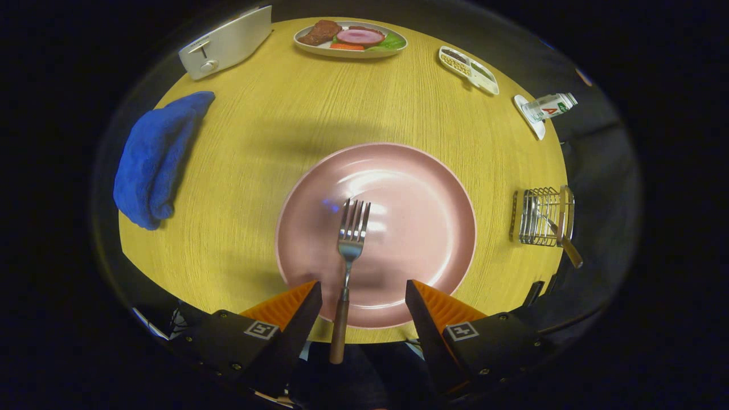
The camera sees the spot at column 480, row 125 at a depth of 239 mm.
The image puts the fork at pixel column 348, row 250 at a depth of 165 mm.
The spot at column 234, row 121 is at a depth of 158 mm.
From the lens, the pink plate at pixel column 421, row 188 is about 188 mm away.
